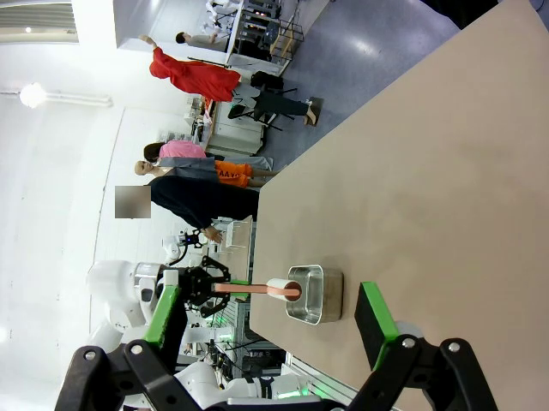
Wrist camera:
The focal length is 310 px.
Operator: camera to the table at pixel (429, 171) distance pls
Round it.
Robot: Roughly 0.5 m
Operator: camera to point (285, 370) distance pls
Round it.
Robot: Roughly 1.1 m
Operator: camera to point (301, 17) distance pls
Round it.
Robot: Roughly 3.6 m
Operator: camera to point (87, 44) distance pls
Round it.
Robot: Roughly 3.1 m
